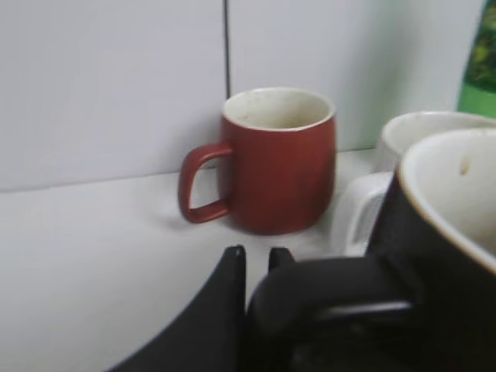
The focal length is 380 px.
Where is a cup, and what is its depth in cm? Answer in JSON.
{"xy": [276, 147], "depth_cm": 23.4}
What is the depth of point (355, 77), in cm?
34.6
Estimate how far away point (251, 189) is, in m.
0.252
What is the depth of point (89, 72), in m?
0.294
